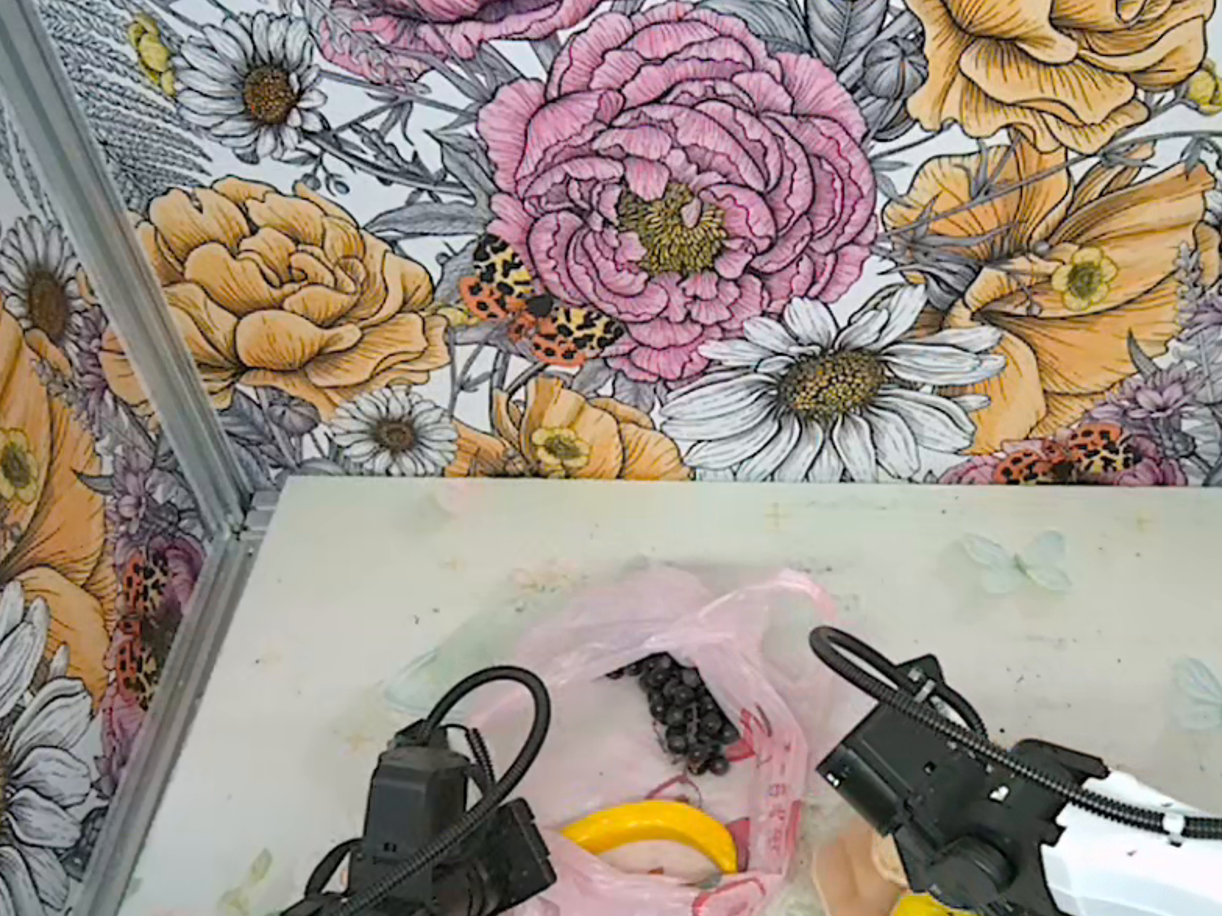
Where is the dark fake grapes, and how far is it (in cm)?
(696, 727), 102.0 cm
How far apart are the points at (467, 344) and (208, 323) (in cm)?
23.9
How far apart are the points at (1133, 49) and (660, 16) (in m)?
0.369
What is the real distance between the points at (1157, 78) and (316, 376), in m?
0.805
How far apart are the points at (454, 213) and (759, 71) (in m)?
0.291
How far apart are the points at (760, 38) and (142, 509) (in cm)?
70.5
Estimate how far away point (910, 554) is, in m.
1.219
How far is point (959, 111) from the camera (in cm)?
96.5
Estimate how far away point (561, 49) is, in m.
0.927
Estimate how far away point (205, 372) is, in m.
1.154
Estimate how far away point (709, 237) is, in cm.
105.2
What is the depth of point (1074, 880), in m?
0.580
